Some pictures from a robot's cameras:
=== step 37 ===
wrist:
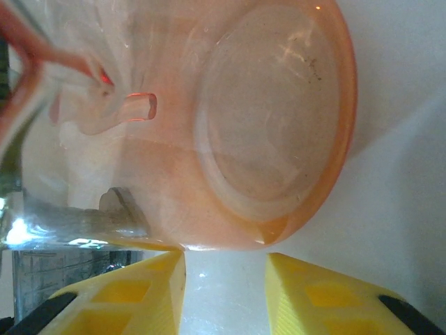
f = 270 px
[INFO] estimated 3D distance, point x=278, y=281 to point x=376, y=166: 42 millimetres.
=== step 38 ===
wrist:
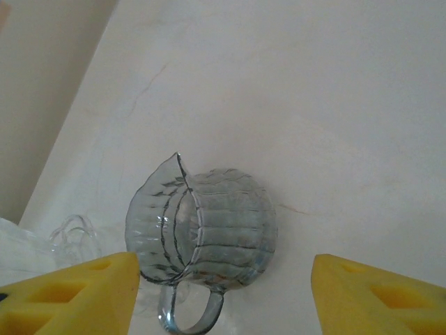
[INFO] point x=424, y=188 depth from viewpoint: 187 millimetres.
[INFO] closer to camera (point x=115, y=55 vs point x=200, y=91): Point x=200, y=91.
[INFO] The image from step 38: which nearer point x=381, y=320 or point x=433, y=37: Point x=381, y=320.
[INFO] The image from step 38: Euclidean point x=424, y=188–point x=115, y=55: 460 millimetres.
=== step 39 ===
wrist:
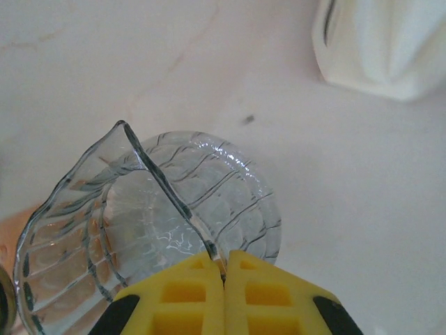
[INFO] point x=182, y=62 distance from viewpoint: 217 millimetres.
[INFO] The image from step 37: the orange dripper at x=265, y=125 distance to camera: 108 millimetres.
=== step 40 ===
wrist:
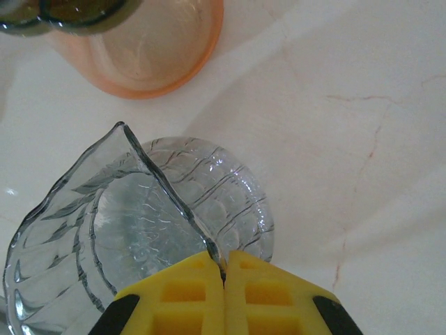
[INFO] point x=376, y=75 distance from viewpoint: 163 millimetres.
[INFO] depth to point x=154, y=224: 154 millimetres.
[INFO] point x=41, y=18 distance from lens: 93 millimetres.
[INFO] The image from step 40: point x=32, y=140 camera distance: 194 millimetres.
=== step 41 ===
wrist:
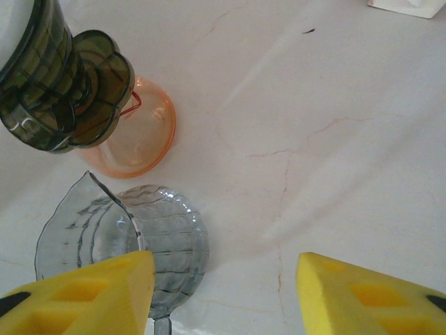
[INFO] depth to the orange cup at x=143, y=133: 279 millimetres.
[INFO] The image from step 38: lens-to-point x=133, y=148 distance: 382 millimetres.
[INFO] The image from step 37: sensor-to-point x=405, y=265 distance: 72 millimetres.
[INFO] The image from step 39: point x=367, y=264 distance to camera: 184 millimetres.
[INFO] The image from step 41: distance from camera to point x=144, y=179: 273 millimetres.
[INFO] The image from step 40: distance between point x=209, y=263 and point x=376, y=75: 151 millimetres.
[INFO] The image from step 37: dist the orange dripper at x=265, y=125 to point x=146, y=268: 67 millimetres.
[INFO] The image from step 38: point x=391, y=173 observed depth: 200 millimetres.
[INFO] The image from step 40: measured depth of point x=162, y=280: 70 millimetres.
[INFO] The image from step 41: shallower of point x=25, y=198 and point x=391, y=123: Point x=391, y=123.
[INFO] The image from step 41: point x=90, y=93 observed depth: 192 millimetres.
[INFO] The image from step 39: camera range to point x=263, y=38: 199 millimetres.
